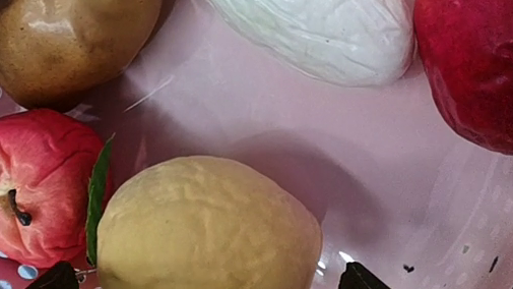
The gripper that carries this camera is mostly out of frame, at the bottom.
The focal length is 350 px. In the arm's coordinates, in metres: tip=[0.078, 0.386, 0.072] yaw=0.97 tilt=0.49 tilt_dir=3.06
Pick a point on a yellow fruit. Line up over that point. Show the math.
Yellow fruit: pixel (209, 250)
Where the gripper would land: (209, 285)
Gap right in the image: about 0.002 m
Gap up in the image: about 0.016 m
Image right, in the arm's axes = (cos(yaw), sin(yaw)) = (cos(0.97), sin(0.97)) = (0.565, 0.825)
Image up, in the arm's axes = (-sin(yaw), cos(yaw)) = (-0.825, 0.565)
Move = gap right * image right + gap up * image up = 0.002 * (0.565, 0.825) + 0.016 * (-0.825, 0.565) = (-0.012, 0.011) m
New position = tip + move = (0.078, 0.386) + (-0.012, 0.011) = (0.066, 0.397) m
Length of the move = sqrt((-0.012)^2 + 0.011^2) = 0.016 m
Already lined up (within 0.02 m)? 0.016 < 0.02, so yes
